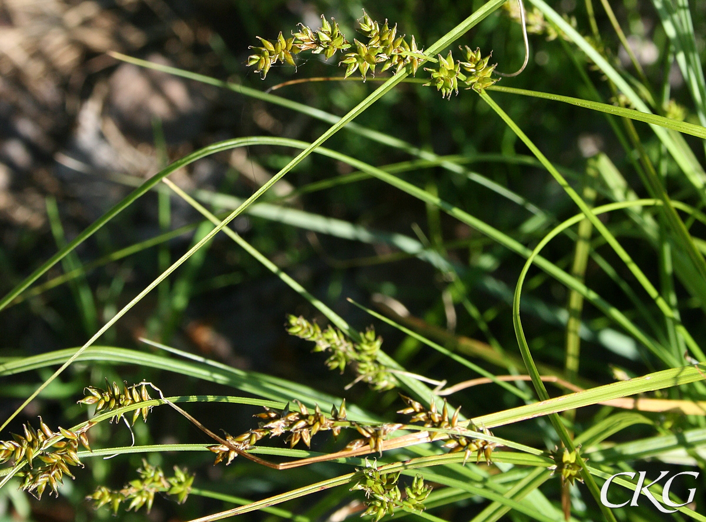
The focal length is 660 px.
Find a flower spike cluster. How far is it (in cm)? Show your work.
Location: (374, 55)
Endpoints: (251, 46), (493, 70)
Apparent size = sqrt((493 - 251)^2 + (70 - 46)^2) = 243 px
True size ≈ 4.0 cm
Depth = focal length * true size / apparent size = 660 * 4.0 / 243 = 10.9 cm
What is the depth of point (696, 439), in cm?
14.5
